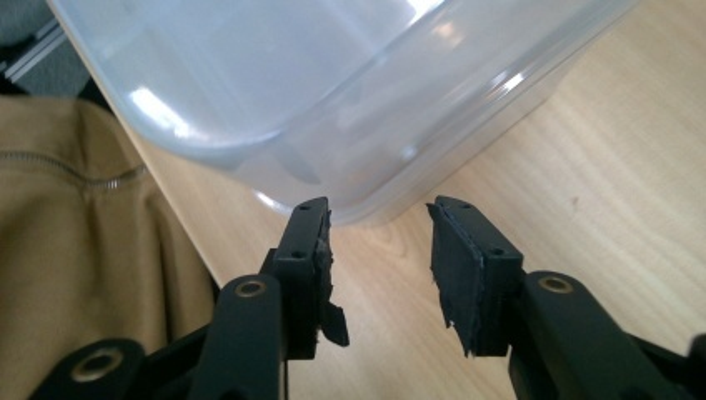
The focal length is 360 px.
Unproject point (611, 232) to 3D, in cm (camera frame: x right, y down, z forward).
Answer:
(15.2, 1.9, 21.1)

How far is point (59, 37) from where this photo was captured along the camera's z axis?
45.19 inches

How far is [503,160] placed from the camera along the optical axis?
0.747 feet

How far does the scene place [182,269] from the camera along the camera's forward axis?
301 mm

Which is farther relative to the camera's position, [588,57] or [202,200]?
[202,200]

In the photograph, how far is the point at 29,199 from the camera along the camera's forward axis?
0.791ft

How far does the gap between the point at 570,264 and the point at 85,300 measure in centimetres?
31.5

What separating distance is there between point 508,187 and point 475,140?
3.6 cm

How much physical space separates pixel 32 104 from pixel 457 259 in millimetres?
370

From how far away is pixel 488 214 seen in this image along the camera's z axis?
22.5 cm

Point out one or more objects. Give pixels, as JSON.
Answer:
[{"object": "box", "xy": [317, 92]}]

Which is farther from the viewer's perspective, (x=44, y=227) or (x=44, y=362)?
(x=44, y=227)

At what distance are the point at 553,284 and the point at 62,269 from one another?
0.960 feet

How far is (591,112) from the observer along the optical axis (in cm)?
22.3

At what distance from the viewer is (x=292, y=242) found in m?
0.08

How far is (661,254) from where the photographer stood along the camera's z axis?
0.670 feet

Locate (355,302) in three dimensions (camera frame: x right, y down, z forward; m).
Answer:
(0.002, 0.066, 0.233)
